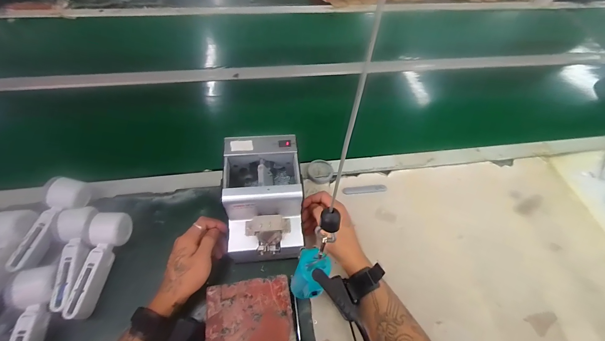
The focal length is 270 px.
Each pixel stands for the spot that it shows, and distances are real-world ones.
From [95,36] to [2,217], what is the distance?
1.038 m

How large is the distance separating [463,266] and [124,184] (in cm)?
71.1

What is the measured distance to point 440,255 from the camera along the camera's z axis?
1.717 ft

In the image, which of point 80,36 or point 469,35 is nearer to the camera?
point 80,36

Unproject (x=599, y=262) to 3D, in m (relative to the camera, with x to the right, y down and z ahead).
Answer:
(0.581, 0.180, 0.537)

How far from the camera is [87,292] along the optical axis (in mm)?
427

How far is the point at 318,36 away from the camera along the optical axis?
1.567m

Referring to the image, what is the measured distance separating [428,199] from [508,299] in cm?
21.7

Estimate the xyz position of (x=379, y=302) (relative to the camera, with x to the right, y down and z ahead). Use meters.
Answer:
(0.117, 0.201, 0.420)

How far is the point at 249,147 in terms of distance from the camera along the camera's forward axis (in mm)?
462

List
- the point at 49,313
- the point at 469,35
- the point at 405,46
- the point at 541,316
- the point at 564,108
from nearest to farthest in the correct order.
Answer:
1. the point at 49,313
2. the point at 541,316
3. the point at 564,108
4. the point at 469,35
5. the point at 405,46

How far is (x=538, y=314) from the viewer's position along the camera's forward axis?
0.481 meters

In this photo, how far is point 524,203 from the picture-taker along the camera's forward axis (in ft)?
1.951

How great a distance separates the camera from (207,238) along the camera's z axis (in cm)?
45.8

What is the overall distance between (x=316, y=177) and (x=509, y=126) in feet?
3.693

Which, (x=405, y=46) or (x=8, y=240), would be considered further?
(x=405, y=46)

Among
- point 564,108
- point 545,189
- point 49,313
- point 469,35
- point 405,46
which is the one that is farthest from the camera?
point 405,46

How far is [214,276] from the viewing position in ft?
1.593

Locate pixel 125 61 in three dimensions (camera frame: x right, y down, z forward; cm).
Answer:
(-91.7, -56.6, 142.3)

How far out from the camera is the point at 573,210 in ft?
1.973

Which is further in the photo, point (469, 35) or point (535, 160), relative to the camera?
point (469, 35)

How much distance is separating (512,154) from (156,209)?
32.31 inches

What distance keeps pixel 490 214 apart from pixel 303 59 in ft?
4.545
